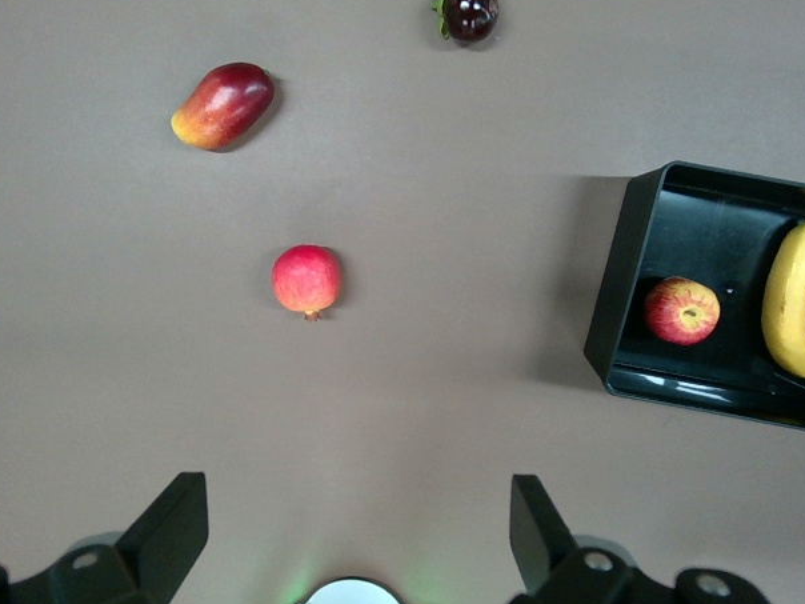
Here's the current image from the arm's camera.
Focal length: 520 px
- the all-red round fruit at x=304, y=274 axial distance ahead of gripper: 41 cm
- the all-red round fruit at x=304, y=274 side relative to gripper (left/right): left
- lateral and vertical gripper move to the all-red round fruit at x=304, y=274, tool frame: left 8 cm and up 6 cm
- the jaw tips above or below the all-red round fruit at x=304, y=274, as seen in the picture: below
